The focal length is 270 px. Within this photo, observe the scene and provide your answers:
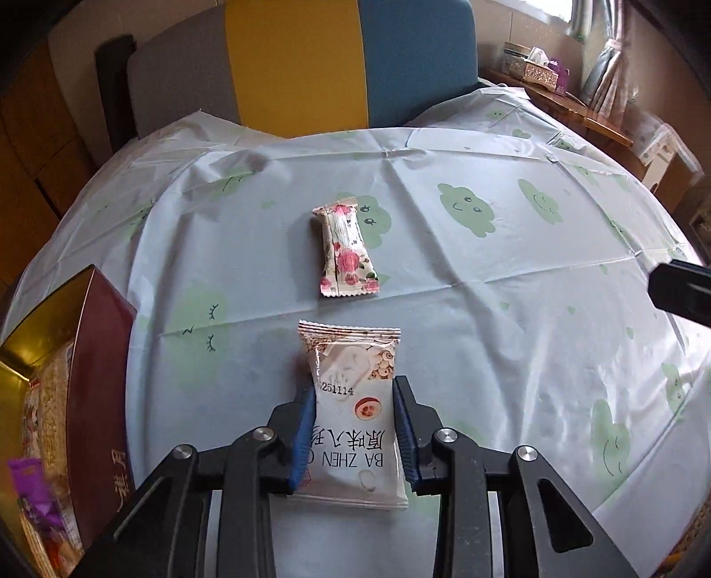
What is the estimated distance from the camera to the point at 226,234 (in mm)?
185

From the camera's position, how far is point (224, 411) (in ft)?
0.394

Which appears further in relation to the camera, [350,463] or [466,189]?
[466,189]

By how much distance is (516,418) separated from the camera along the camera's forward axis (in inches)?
4.54

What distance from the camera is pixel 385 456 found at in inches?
3.79

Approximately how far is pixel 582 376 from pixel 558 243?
12.0 centimetres

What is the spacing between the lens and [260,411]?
12.1 cm

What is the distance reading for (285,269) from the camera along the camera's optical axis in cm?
16.7

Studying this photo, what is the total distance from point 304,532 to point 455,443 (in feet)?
0.264

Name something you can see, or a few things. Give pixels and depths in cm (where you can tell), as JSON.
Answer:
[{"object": "white snack pack", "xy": [351, 409], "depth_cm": 10.5}, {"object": "tablecloth", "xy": [511, 311], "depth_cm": 14.9}, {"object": "gold-lined box", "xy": [105, 356]}, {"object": "rose-print snack", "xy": [347, 249], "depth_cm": 15.7}]

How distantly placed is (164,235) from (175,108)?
2.382 feet

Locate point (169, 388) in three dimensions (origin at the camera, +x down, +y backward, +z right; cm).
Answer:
(4.4, -12.5, -10.4)

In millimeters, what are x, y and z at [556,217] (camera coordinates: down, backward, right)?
(-89, -199, 196)

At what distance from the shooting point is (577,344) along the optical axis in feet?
0.439

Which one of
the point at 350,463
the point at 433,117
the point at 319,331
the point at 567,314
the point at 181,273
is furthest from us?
the point at 433,117

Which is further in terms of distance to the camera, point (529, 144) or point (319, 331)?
point (529, 144)

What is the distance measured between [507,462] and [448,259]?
5.19 inches

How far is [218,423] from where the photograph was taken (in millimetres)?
117
